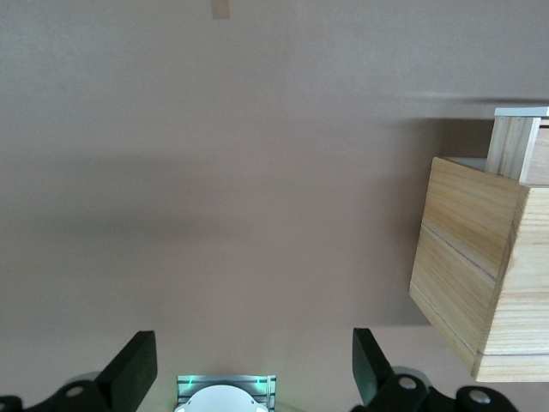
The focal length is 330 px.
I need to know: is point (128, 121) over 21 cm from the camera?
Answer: yes
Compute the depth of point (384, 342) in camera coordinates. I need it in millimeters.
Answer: 644 mm
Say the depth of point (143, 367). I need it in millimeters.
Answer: 137 mm
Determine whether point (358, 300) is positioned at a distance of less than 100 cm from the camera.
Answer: yes
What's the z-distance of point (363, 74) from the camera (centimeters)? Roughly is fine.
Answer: 49 cm
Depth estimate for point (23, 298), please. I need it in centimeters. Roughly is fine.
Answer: 57 cm
